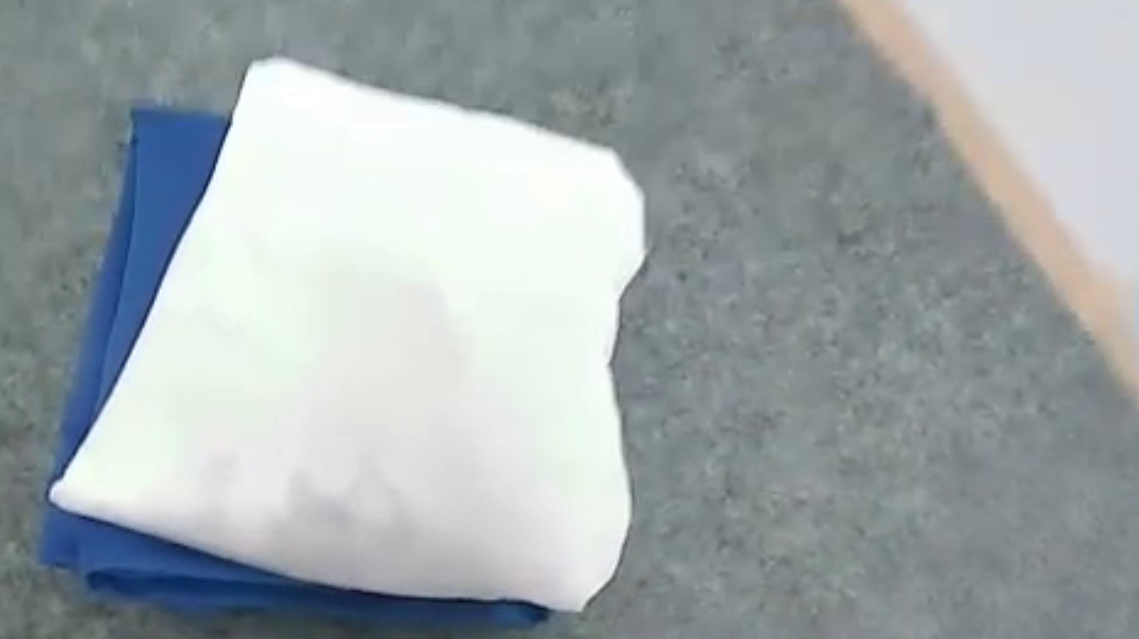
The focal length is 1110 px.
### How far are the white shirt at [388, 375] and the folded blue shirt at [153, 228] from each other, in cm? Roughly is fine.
8 cm

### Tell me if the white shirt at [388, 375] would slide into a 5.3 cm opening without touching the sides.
No

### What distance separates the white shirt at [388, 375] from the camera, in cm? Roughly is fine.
28 cm

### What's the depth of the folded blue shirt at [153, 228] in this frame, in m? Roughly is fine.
0.29 m

